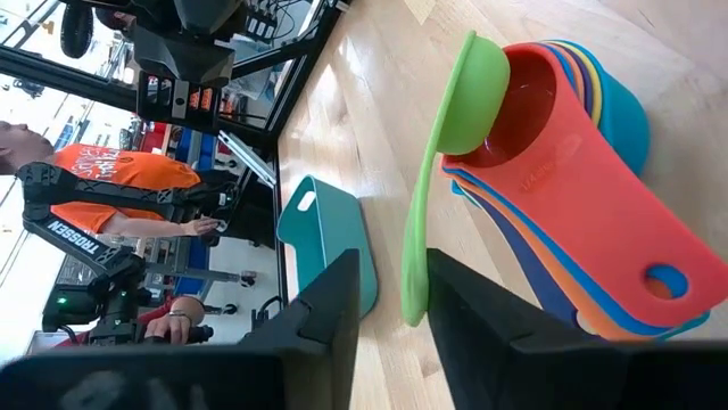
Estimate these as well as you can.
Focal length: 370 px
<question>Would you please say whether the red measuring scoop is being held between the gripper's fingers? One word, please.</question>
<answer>No</answer>
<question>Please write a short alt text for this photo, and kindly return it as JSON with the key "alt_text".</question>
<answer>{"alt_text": "A robot gripper holds a lime green measuring cup beside a stack of colourful measuring cups on a wooden surface."}</answer>
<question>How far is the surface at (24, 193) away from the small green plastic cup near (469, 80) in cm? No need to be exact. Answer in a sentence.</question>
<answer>In the real scene, the surface at (24, 193) and the small green plastic cup near (469, 80) are separated by 83 centimetres, point to point.</answer>
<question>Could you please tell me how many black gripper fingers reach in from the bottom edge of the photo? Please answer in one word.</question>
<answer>Two</answer>
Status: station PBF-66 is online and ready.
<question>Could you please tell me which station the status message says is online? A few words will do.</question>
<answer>Station PBF-66</answer>
